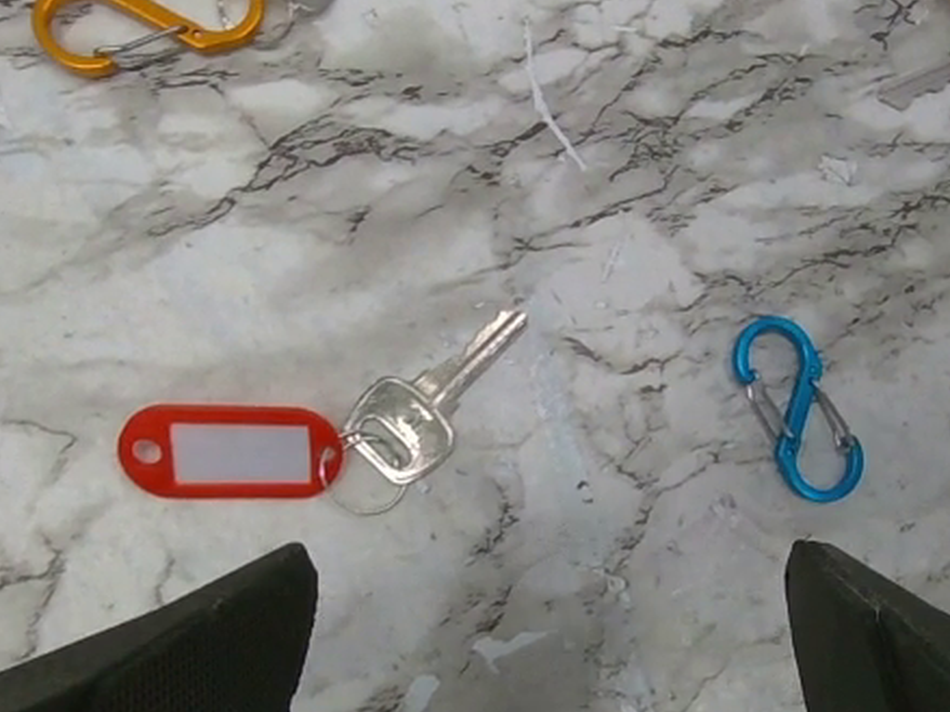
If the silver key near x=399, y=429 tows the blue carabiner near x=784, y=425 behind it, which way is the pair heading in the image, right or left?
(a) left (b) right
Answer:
(a) left
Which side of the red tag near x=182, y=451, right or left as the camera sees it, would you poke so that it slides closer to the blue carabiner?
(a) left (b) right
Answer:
(a) left
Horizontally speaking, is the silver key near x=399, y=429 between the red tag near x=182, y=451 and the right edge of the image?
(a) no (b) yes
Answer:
(b) yes
